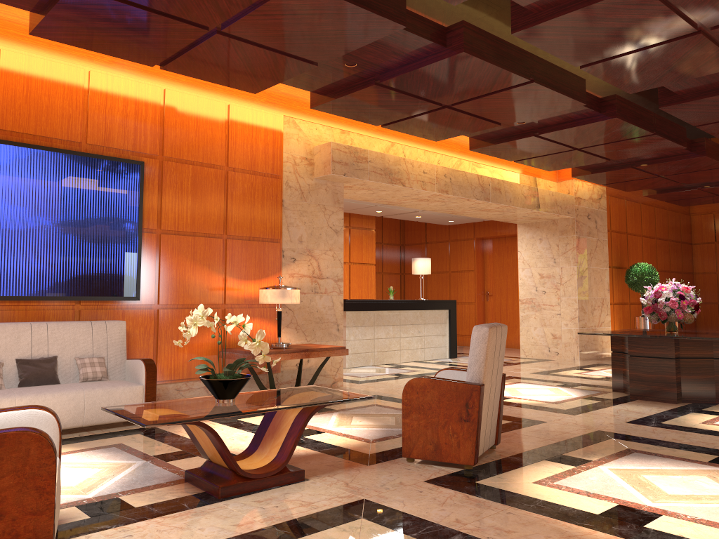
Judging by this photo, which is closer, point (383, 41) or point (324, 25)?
point (324, 25)

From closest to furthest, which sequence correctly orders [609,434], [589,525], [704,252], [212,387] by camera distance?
[589,525] < [212,387] < [609,434] < [704,252]

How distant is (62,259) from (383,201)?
5.35 metres

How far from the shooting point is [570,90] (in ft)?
21.8

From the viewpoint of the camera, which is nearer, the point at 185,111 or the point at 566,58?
the point at 566,58

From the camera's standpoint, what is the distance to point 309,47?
17.4ft

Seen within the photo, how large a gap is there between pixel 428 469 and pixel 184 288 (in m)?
3.69

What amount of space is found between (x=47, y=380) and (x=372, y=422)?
2889 mm

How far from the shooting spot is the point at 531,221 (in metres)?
12.6

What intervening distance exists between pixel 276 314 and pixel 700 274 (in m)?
14.1

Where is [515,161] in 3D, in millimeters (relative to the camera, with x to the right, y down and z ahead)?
(2424, -1297, 9655)

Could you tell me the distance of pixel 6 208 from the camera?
5624 mm

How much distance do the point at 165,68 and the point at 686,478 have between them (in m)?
5.31

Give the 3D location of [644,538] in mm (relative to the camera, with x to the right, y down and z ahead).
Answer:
(1357, 1399, 2959)

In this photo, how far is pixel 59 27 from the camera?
492 centimetres

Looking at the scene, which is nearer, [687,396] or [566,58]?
[566,58]

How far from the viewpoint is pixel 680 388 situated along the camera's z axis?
22.6 feet

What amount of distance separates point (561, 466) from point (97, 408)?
3.80 meters

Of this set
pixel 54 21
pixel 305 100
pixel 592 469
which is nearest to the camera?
pixel 592 469

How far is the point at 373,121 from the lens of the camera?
7505mm

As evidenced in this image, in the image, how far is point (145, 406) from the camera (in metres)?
3.75

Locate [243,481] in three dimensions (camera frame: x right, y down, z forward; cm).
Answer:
(-68, 139, 366)

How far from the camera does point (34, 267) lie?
575 centimetres
